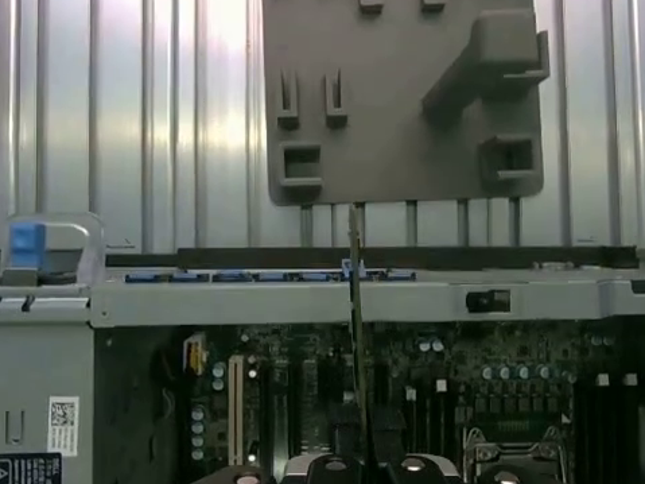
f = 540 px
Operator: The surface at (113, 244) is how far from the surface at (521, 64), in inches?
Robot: 11.9 in
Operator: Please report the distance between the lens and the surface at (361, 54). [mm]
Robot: 396 mm
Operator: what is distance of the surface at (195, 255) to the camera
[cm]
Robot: 38.9 cm
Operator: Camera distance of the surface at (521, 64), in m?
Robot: 0.263 m
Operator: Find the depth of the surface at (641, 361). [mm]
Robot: 381 mm
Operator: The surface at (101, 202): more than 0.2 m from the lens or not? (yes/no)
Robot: yes
